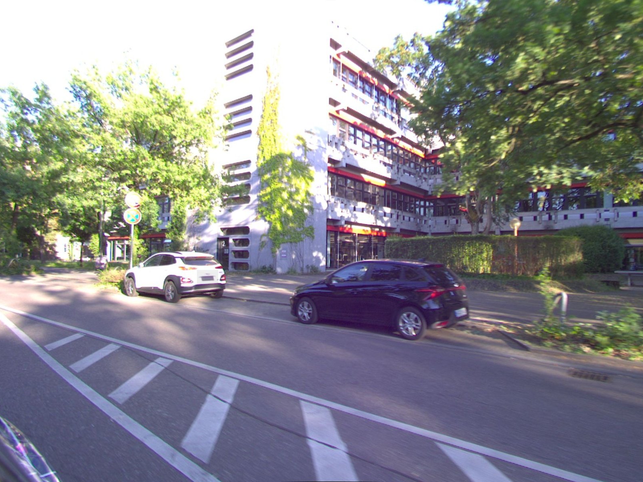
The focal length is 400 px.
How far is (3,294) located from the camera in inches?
560

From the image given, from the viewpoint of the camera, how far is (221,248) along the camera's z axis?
2779 cm

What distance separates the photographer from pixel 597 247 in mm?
24594

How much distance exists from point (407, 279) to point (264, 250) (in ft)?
59.2

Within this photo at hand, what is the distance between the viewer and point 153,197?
16.1m

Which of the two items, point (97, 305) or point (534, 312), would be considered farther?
point (97, 305)

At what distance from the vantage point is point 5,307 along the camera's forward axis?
1079 cm

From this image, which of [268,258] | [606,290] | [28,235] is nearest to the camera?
[606,290]

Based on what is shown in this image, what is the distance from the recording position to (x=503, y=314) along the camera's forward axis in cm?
993

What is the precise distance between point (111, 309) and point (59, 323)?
2.47m

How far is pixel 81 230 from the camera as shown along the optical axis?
32.5 meters

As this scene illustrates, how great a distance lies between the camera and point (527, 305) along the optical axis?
11.8 meters

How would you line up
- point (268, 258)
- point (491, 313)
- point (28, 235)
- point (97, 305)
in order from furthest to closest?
point (28, 235)
point (268, 258)
point (97, 305)
point (491, 313)

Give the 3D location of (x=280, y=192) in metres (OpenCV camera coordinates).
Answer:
(-2.47, -2.85, 24.23)

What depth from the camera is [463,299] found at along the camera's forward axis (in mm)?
7525

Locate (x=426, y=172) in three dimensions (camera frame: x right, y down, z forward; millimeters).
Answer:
(11323, -7171, 42792)

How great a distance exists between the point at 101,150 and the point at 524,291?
17.1 metres

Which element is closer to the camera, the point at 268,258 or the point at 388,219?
the point at 268,258

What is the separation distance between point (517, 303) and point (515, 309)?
195 cm

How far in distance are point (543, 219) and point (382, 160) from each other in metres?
15.5

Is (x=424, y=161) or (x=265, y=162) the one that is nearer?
(x=265, y=162)

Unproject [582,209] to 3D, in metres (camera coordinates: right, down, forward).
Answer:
(21.49, -2.53, 32.42)

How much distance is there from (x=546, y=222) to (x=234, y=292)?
29.7 meters
